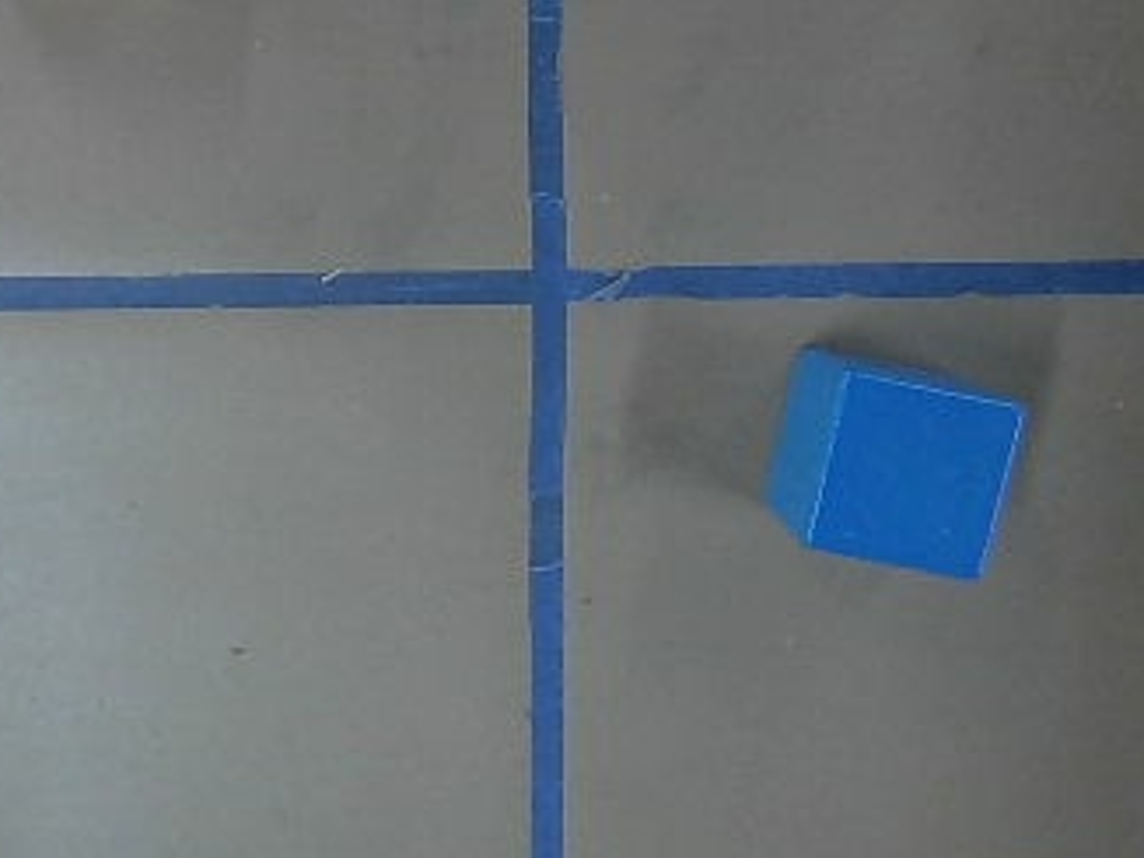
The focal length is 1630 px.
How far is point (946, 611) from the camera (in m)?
0.483
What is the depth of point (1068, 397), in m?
0.474
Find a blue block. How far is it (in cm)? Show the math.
Location: (893, 457)
Endpoints: (781, 442), (1004, 488)
Size in pixels = √((1004 - 781)² + (488 - 442)²) = 228 px
Actual size ≈ 6.0 cm
Distance = focal length × actual size / size in pixels = 1630 × 6.0 / 228 = 42.9 cm
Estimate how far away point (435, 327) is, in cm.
47.8
